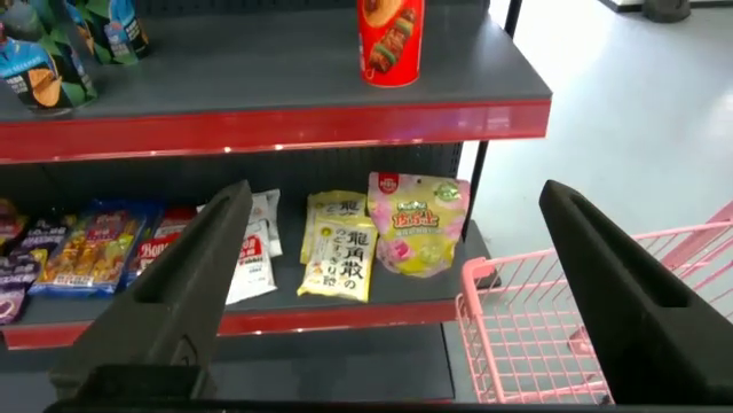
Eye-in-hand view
I want to know how far pixel [60, 195] is from the camera. I need it in cm. Tell me briefly.
=> It's about 83.8 centimeters away.
camera to pixel [68, 149] distance pls
I need it in cm. Tell me briefly.
=> About 39.2 centimeters from the camera.
How far from the camera would you say pixel [355, 43] is, in cm? Tell me briefly.
=> It's roughly 49.4 centimeters from the lens.
Camera-to-pixel [262, 260] range, in cm? Tell me briefly.
=> I'd estimate 71.5 centimeters.
Which of pixel [514, 216] or pixel [664, 25] is the shorter distance from the camera? Tell me briefly.
=> Pixel [514, 216], by the look of it.
Could you estimate how far pixel [628, 90] is from the camera, in cm? Tell me briefly.
=> The camera is 203.4 centimeters from pixel [628, 90].
how far is pixel [355, 43] from pixel [262, 260] in real life
I need it in cm. Tell me briefly.
=> Approximately 42.5 centimeters.
how far pixel [68, 149] from pixel [60, 195]
I need it in cm. Tell me briefly.
=> Around 57.9 centimeters, point to point.
